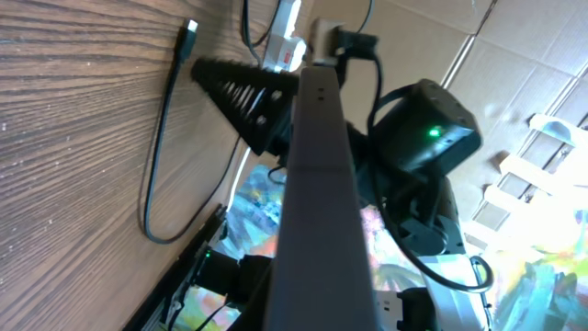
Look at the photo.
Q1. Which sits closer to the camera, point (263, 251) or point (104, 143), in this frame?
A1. Point (104, 143)

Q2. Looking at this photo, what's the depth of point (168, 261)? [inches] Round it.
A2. ~17 inches

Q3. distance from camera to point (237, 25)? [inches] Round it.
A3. ~13 inches

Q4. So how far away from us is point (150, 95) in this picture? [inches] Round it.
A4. ~9 inches

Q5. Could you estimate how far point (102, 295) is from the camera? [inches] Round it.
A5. ~10 inches

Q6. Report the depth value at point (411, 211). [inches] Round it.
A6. ~11 inches

